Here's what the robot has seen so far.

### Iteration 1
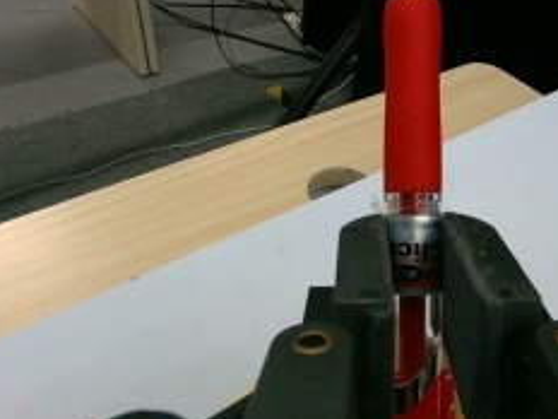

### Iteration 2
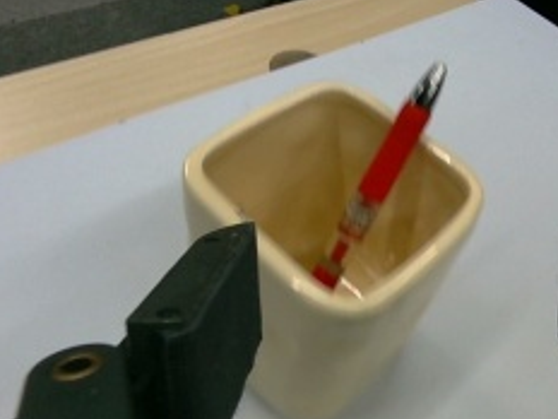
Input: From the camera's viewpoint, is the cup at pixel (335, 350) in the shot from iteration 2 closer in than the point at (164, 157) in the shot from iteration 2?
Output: yes
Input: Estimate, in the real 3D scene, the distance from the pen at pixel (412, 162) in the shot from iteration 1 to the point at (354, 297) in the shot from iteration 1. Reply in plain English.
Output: Estimated: 2.9 centimeters.

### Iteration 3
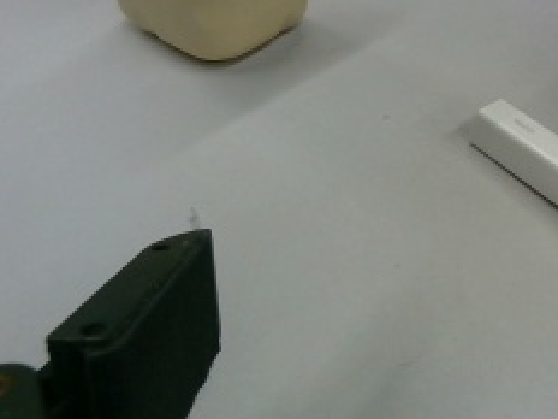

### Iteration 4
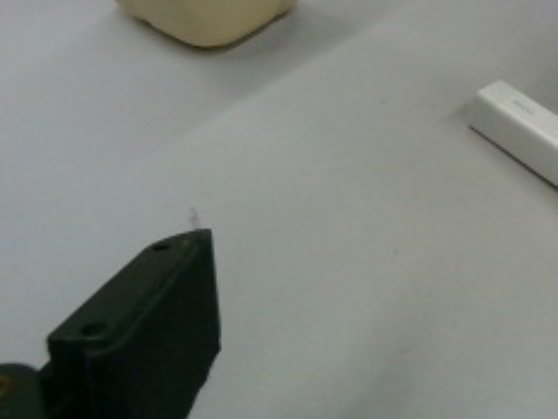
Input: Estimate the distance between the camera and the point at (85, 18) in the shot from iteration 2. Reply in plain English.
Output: Close to 161.9 centimeters.
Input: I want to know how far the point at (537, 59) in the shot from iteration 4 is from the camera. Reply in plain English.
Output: 27.8 centimeters.
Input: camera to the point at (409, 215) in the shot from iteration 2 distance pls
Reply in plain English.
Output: That's 21.5 centimeters.
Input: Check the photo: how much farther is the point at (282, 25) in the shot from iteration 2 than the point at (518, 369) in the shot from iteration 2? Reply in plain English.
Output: The point at (282, 25) in the shot from iteration 2 is farther by 21.7 centimeters.
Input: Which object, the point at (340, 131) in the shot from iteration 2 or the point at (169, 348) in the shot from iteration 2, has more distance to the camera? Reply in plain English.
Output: My answer is the point at (340, 131) in the shot from iteration 2.
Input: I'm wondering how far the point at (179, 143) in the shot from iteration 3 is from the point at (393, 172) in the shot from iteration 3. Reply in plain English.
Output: Straight line: 9.7 centimeters.
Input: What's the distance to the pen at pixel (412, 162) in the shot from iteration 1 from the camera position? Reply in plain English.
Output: 8.5 centimeters, roughly.
